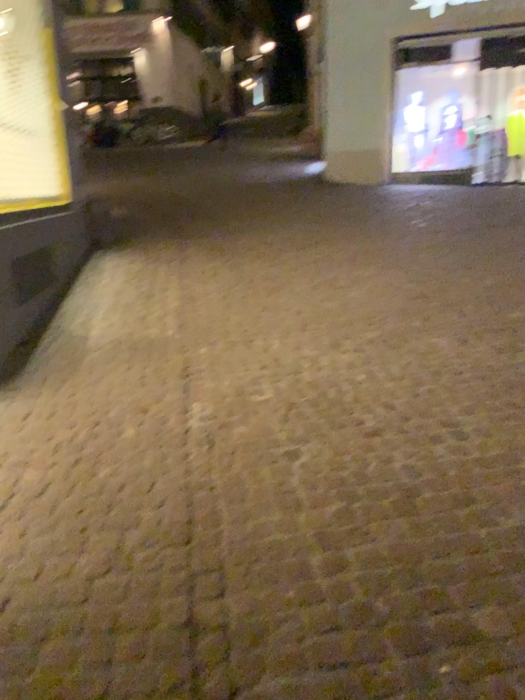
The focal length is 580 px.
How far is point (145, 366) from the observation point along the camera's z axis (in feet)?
10.5

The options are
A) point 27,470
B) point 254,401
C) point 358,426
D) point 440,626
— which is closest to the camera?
point 440,626

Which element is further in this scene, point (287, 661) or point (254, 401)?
point (254, 401)

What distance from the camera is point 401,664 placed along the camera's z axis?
1.47 m

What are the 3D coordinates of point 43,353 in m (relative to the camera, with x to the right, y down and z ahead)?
(-1.26, 0.06, 3.34)

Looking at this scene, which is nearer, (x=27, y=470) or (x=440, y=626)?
(x=440, y=626)

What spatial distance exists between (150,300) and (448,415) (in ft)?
7.80

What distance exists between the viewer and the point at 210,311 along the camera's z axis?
158 inches

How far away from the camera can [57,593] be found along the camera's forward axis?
5.52 feet

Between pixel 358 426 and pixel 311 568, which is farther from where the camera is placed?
pixel 358 426

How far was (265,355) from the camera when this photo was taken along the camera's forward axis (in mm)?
3334

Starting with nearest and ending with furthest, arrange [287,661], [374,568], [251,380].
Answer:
[287,661] → [374,568] → [251,380]

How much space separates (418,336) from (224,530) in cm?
203

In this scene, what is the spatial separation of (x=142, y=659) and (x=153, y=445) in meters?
1.05

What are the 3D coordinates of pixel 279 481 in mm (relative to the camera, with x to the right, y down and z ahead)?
(67, 533, 2221)

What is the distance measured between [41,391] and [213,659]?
1808 mm

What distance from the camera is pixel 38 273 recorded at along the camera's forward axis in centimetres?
373

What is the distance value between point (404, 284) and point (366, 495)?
269cm

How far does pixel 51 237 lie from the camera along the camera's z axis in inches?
160

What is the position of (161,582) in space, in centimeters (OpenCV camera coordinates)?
(-30, 72, 174)

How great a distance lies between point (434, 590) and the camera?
5.56ft

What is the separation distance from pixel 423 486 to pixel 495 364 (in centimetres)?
131

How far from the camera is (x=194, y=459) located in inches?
93.5
